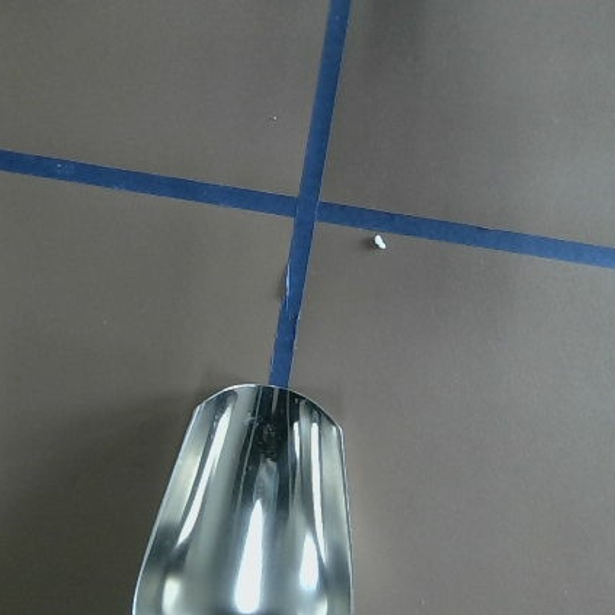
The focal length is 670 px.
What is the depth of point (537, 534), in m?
0.34
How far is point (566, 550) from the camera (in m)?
0.34
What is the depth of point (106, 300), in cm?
32.9
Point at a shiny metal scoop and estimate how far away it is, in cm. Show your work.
Location: (242, 596)
Opposite edges: (150, 541), (349, 541)
Size in pixels = 349 − 150 = 199 px
Real size ≈ 9.2 cm
Distance from the camera = focal length × real size ÷ size in pixels = 670 × 9.2 ÷ 199 = 31.0 cm
